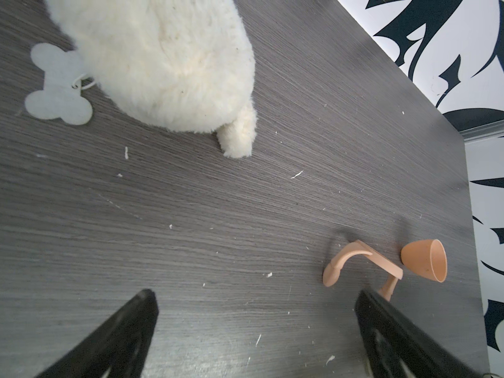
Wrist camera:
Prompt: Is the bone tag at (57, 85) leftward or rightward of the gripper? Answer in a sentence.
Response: In this image, the bone tag at (57, 85) sits on the gripper's left.

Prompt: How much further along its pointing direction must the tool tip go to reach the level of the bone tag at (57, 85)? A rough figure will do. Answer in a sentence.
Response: Along the tool axis, the bone tag at (57, 85) sits beyond the tool tip by 10 centimetres.

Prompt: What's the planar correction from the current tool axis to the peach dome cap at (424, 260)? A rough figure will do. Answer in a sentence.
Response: Aligning the claw with the peach dome cap at (424, 260) in the tool frame takes 27 centimetres to the right and 17 centimetres down.

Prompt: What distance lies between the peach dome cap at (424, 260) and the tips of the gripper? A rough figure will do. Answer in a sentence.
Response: Distance from the claw tips to the peach dome cap at (424, 260) is estimated at 37 centimetres.

